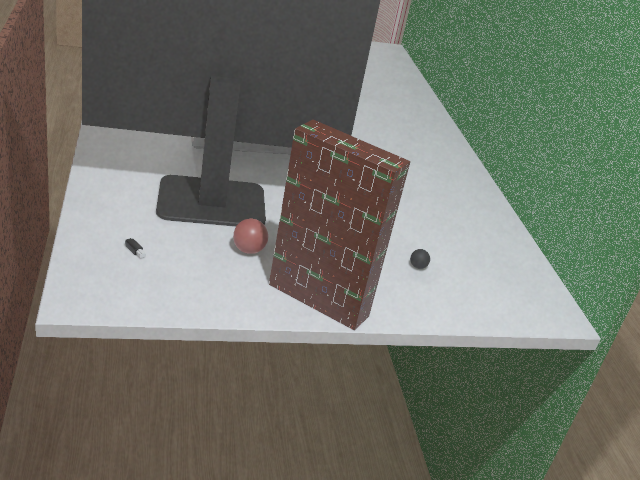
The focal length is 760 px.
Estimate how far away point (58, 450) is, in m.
2.047
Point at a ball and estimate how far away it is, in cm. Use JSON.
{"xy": [420, 258], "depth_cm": 148.1}
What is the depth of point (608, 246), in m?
1.409
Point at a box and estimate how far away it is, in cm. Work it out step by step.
Pixel: (336, 221)
Edges: (281, 211), (389, 240)
Size in the image = sqrt((389 - 281)**2 + (240 - 211)**2) = 112 px
True size ~ 19.2 cm
Distance from the camera = focal length * true size / size in the image = 760 * 19.2 / 112 = 130.3 cm
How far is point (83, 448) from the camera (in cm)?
206.7
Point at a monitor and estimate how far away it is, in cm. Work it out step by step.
Pixel: (223, 82)
Edges: (82, 113), (355, 113)
Size in the image = 355 - 82 = 273 px
True size ~ 52.3 cm
Distance from the camera = focal length * true size / size in the image = 760 * 52.3 / 273 = 145.6 cm
